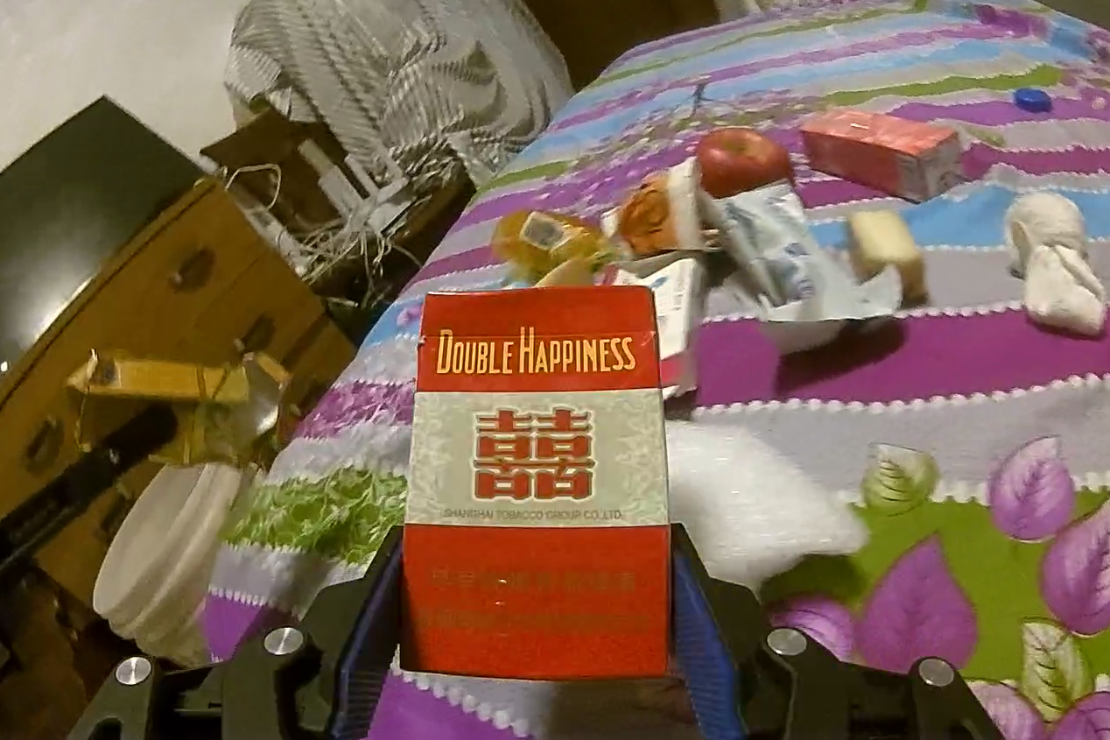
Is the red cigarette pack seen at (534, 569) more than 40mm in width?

yes

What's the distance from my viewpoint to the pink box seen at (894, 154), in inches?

about 10.6in

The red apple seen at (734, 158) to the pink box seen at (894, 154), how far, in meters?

about 0.113m

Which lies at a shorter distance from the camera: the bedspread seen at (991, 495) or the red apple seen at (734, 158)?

the bedspread

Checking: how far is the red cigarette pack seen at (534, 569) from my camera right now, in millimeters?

about 103mm

